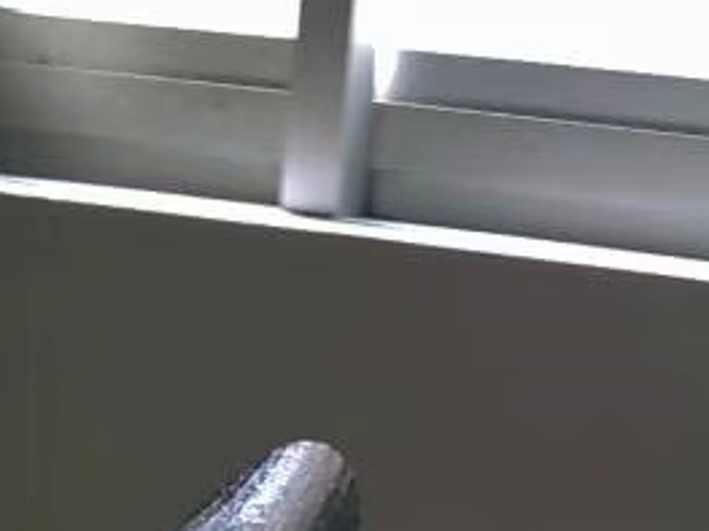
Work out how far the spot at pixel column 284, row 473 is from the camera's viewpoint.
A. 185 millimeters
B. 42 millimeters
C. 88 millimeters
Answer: C. 88 millimeters
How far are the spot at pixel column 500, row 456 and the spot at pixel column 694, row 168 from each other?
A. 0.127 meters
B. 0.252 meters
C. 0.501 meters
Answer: A. 0.127 meters
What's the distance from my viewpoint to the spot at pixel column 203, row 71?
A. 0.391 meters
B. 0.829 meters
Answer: A. 0.391 meters
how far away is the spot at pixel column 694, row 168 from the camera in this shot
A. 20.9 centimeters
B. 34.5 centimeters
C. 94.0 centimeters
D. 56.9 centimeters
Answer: B. 34.5 centimeters
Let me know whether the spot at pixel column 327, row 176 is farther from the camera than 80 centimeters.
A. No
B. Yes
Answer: A. No
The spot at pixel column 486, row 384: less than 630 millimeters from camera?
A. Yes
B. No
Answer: A. Yes
